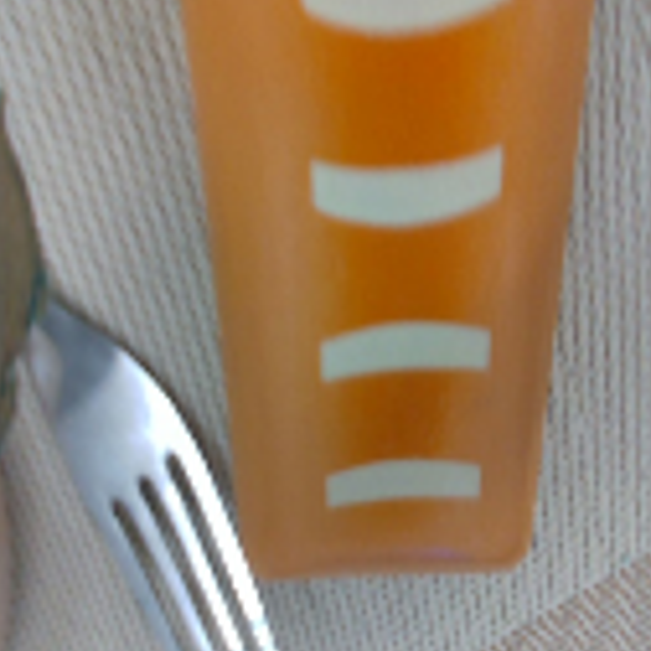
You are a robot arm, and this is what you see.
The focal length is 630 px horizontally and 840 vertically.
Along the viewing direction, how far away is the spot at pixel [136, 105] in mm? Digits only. 91
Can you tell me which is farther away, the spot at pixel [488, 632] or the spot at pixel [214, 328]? spot at pixel [488, 632]
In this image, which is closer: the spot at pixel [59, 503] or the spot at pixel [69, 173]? spot at pixel [69, 173]
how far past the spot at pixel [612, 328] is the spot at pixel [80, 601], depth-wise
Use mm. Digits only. 21
